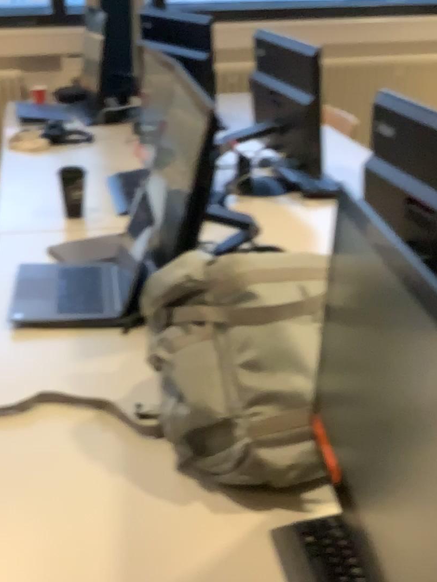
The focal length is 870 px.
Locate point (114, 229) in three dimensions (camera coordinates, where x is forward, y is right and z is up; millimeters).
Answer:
(2571, -308, 182)

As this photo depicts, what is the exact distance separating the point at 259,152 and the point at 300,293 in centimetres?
195

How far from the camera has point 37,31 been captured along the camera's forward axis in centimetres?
470

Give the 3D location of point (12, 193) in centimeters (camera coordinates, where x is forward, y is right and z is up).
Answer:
(279, -66, 32)

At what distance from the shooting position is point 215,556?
1170 mm

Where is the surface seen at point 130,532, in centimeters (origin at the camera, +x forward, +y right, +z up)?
(121, -12, -34)

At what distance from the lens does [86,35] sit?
15.4 ft

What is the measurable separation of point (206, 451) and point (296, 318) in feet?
0.83

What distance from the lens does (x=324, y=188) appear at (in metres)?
2.70

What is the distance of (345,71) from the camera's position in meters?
5.00

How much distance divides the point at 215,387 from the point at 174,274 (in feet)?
0.70

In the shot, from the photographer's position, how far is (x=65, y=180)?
8.74 ft

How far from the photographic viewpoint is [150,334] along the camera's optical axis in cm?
143

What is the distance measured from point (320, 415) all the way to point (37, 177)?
1.86 metres

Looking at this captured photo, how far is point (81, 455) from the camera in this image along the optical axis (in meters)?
1.40

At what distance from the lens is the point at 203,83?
3.99 meters
